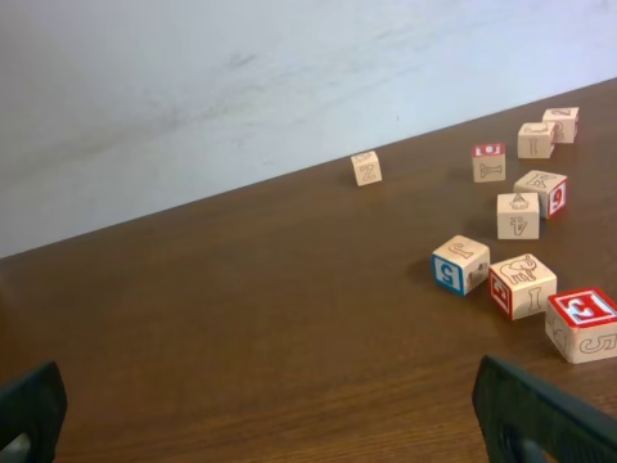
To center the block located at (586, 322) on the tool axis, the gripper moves 18.0 centimeters right and 7.7 centimeters down.
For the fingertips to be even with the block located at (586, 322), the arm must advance 11.9 centimeters.
